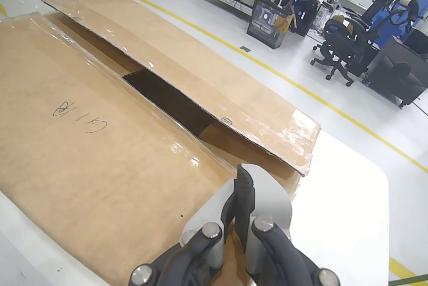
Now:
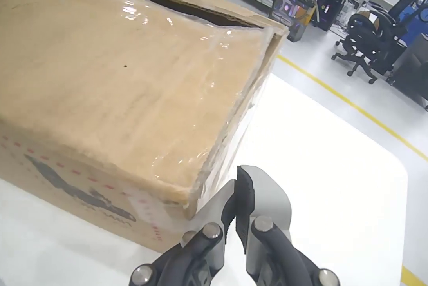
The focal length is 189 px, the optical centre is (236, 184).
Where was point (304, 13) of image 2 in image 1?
[283, 21]
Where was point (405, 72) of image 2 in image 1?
[379, 74]
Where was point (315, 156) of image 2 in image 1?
[311, 172]
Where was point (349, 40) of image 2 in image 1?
[326, 45]
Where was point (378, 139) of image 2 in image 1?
[358, 139]
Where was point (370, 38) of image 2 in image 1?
[345, 43]
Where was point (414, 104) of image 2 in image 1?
[388, 102]
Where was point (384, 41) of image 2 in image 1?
[359, 45]
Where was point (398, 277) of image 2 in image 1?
[387, 267]
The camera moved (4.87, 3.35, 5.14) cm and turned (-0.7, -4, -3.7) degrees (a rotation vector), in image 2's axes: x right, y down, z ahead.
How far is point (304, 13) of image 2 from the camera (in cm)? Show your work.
Match in image 1: (283, 21)
Lens distortion: too large to triangulate
Depth ≈ 215.1 cm
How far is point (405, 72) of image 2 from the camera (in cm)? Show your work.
Match in image 1: (379, 74)
Lens distortion: too large to triangulate
Depth ≈ 242.1 cm
